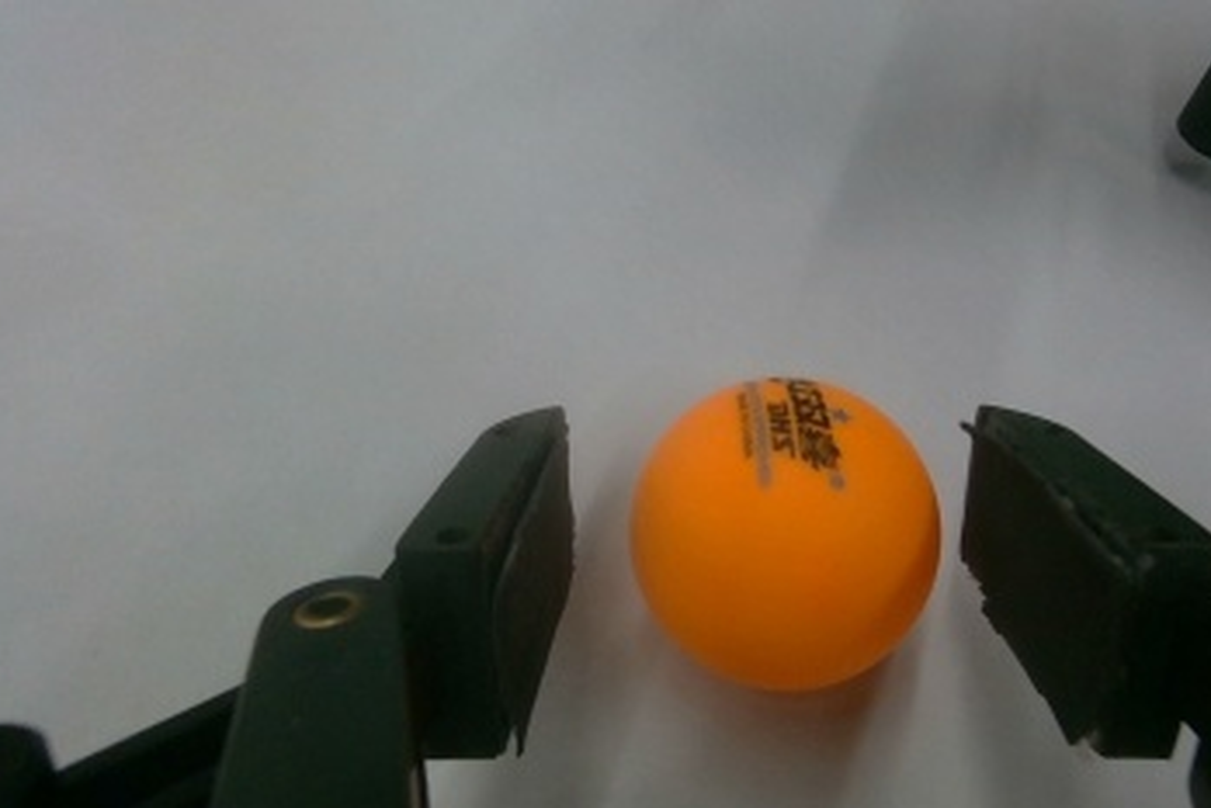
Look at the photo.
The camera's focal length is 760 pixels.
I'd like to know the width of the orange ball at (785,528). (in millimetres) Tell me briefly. To grasp the orange ball at (785,528), the gripper must open about 37mm.
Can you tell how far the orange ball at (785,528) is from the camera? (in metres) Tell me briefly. Measured from the camera, the orange ball at (785,528) is 0.082m away.
